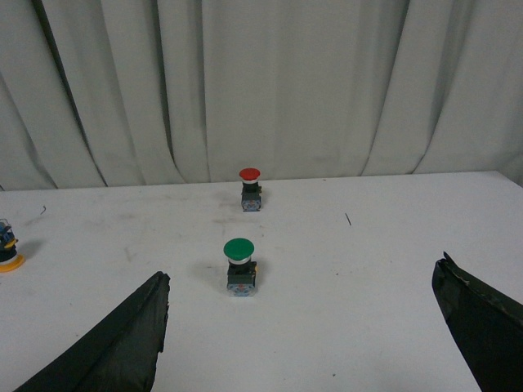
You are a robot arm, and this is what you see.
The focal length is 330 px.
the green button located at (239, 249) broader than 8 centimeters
No.
